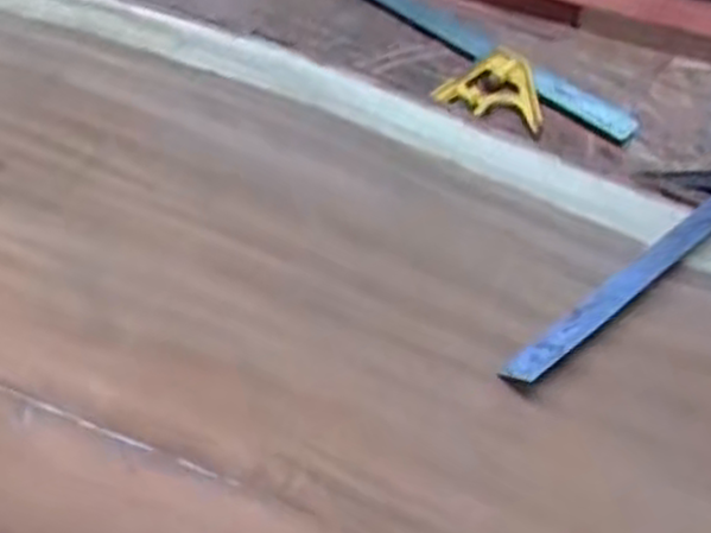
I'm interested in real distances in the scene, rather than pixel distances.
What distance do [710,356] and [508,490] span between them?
15.1 centimetres

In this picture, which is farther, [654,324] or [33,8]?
[33,8]

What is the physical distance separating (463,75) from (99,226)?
1.169 ft

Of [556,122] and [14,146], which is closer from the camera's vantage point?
[14,146]

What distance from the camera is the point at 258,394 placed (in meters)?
0.511

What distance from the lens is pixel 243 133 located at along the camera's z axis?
634mm

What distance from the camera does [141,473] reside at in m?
0.480

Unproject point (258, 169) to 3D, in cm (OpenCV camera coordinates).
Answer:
(-6.5, -6.4, 61.2)

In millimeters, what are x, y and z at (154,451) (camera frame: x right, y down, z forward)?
(-107, 99, 489)

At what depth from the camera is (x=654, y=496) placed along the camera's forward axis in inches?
19.84

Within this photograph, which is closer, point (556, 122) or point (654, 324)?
point (654, 324)

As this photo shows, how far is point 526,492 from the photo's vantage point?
49.4 cm

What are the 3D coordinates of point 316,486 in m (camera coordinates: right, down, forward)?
(-0.021, 0.116, 0.485)

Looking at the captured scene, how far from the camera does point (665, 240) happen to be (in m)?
0.597

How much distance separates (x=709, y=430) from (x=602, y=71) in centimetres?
37.4

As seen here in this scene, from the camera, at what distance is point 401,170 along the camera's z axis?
61.3 cm

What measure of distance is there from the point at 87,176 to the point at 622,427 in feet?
1.200

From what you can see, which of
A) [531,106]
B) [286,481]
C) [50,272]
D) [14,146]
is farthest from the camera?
[531,106]

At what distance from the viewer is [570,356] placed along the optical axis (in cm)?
53.9

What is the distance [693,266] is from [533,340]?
0.413 ft

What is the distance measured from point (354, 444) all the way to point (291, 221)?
156 mm

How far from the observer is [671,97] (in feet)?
2.594

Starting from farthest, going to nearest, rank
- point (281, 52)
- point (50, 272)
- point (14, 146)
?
point (281, 52)
point (14, 146)
point (50, 272)
